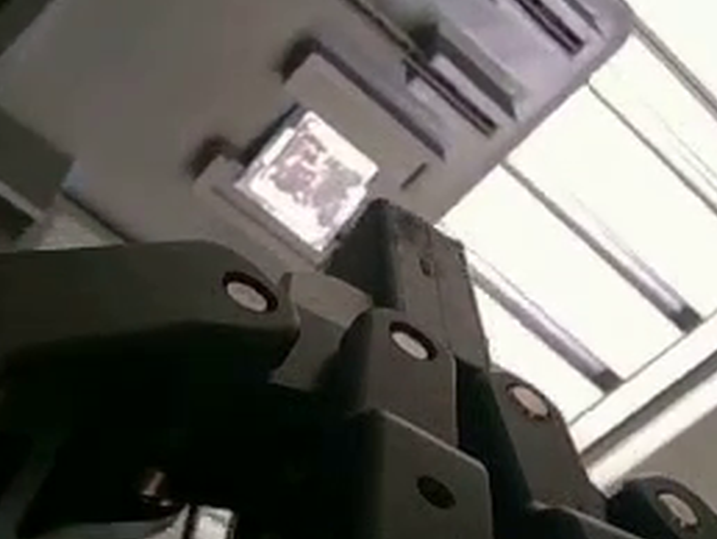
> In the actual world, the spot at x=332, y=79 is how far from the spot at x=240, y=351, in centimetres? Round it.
25 cm.
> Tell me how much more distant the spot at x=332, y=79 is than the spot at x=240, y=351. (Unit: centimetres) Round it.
24 cm.
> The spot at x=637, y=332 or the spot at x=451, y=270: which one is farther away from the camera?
The spot at x=637, y=332.
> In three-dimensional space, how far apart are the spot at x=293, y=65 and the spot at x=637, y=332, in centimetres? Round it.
17 cm.
